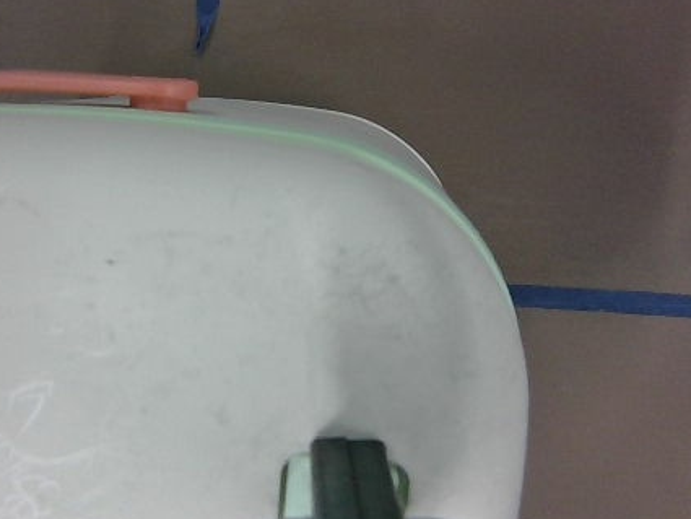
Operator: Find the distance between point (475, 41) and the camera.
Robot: It's 0.308 m away.
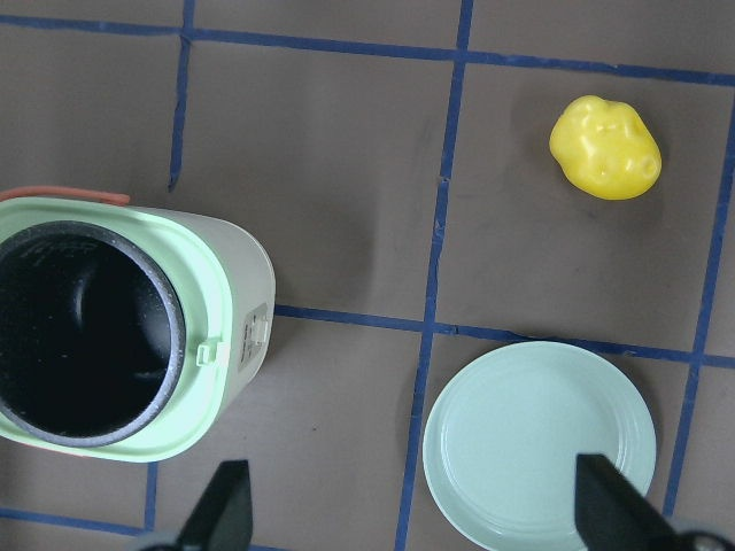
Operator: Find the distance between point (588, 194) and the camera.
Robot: It's 0.465 m away.
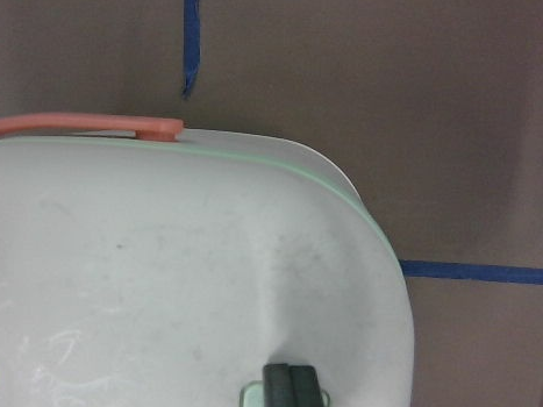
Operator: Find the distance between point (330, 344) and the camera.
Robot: It's 0.150 m away.
